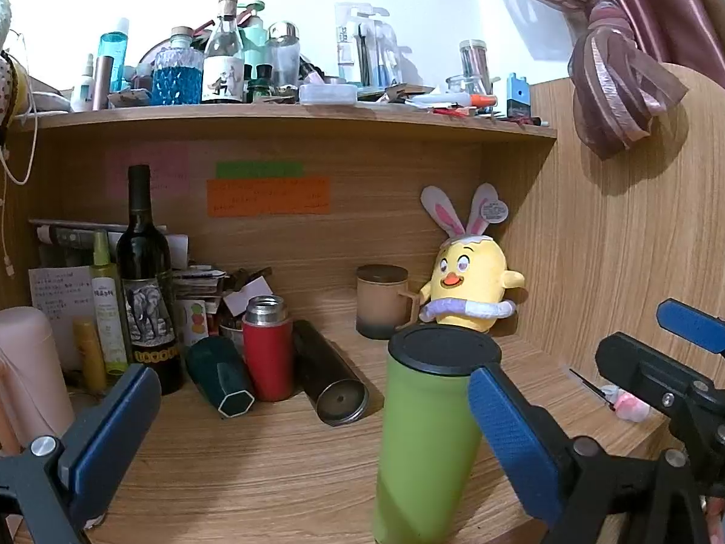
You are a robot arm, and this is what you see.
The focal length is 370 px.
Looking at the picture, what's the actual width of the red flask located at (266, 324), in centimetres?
From the image, the width of the red flask located at (266, 324) is estimated at 5.8 cm.
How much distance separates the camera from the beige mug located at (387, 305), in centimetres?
The beige mug located at (387, 305) appears at a camera distance of 60.9 cm.
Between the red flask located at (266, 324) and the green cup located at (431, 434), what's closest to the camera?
Between the green cup located at (431, 434) and the red flask located at (266, 324), the nearer to the camera turns out to be the green cup.
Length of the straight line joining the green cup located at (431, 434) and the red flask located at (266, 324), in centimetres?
A string stretched from the green cup located at (431, 434) to the red flask located at (266, 324) would measure 27.6 cm.
